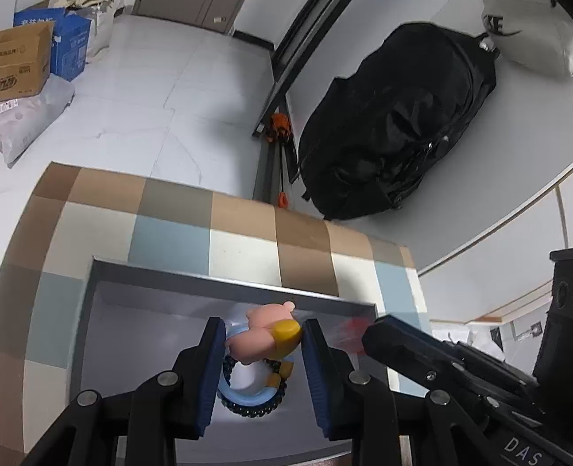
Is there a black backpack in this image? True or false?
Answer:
true
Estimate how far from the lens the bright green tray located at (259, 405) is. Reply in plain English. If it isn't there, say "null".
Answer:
null
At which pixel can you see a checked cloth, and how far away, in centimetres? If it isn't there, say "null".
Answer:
(218, 219), 23.1 centimetres
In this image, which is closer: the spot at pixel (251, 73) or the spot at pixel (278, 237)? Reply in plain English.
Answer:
That would be the spot at pixel (278, 237).
